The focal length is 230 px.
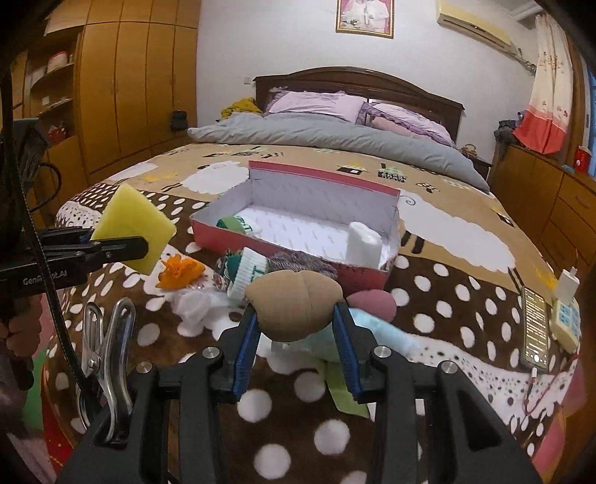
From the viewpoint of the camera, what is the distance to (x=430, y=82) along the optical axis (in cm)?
144.5

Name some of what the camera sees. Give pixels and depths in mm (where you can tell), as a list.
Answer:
- power strip [566,320]
- orange cloth [183,272]: 247 mm
- pink ball [373,305]: 218 mm
- phone [536,328]
- tan soft ball [294,305]: 110 mm
- metal clip [108,354]

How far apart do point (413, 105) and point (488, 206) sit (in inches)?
63.82

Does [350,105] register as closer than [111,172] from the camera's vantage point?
Yes

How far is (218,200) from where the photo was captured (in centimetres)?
35.9

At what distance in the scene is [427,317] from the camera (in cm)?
23.1

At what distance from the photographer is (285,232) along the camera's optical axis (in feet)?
1.199

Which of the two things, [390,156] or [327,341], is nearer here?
[327,341]

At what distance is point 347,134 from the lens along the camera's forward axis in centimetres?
97.3

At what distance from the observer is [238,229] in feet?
1.032

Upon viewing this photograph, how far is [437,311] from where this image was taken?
0.784 feet

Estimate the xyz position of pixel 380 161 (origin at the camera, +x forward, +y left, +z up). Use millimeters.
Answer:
(888, -351, 380)

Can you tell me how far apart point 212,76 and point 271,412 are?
3.110 metres

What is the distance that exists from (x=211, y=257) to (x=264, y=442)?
0.248 m

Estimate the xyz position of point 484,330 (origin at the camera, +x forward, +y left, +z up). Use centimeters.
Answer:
(21.7, -24.7, -10.6)

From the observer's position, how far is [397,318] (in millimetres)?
232

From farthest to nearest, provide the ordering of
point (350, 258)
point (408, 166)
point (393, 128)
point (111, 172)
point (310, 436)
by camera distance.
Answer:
1. point (111, 172)
2. point (393, 128)
3. point (408, 166)
4. point (350, 258)
5. point (310, 436)

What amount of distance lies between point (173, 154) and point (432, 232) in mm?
1182
